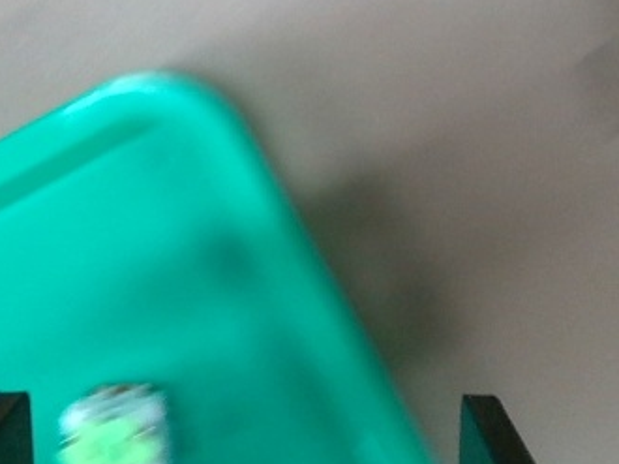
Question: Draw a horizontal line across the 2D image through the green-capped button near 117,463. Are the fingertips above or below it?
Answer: In the 2D image, the fingertips are above the green-capped button near 117,463.

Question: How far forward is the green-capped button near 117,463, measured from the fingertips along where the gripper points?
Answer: Roughly 11.6 cm ahead of the tips.

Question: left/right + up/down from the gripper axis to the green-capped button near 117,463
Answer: Move 6.0 cm left and 7.8 cm down.

